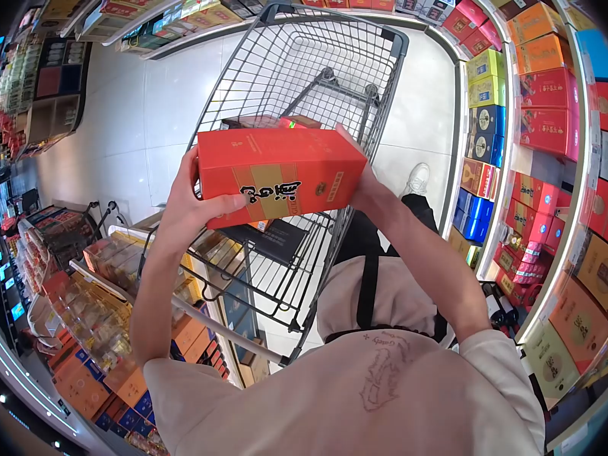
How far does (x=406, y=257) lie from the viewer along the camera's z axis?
0.34 meters

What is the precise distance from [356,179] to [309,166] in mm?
93

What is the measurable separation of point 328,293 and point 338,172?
0.29 metres

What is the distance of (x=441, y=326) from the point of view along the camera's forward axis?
401mm

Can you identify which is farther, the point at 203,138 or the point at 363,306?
the point at 363,306

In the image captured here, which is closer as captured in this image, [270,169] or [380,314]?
[270,169]

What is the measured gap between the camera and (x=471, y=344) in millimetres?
220

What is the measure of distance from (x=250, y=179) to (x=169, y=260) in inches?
5.93

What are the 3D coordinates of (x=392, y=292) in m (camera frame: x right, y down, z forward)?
(0.169, 0.123, 0.415)

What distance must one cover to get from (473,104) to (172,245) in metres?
1.27

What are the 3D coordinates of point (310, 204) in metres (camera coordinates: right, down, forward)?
(0.010, -0.033, 0.338)

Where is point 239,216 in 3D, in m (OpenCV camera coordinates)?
(-0.083, -0.015, 0.294)

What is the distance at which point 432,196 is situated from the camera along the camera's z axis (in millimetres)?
1226

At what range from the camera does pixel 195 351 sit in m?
1.06

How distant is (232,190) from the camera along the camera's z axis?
258mm

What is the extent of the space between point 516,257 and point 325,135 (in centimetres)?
78.0

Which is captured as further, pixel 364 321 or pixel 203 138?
pixel 364 321

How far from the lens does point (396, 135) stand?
1235mm

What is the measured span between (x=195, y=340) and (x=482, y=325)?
125.3 centimetres

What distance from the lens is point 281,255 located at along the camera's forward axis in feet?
2.20

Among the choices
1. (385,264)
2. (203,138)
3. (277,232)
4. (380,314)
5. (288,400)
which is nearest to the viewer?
(288,400)

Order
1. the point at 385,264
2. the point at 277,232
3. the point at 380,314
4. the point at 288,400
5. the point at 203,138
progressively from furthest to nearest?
the point at 277,232
the point at 385,264
the point at 380,314
the point at 203,138
the point at 288,400

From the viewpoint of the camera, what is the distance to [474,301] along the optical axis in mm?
256
